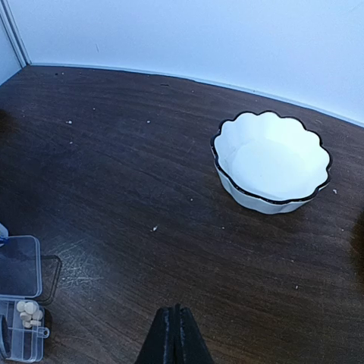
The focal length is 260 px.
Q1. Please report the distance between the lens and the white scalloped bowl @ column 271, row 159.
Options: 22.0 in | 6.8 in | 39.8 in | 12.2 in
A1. 12.2 in

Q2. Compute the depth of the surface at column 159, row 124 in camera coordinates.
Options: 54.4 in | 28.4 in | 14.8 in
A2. 14.8 in

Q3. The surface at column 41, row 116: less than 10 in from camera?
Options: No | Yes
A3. No

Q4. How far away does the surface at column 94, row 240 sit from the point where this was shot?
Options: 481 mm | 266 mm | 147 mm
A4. 266 mm

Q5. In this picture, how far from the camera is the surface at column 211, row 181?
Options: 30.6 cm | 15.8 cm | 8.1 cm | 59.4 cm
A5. 30.6 cm

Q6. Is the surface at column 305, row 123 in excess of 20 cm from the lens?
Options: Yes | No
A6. Yes

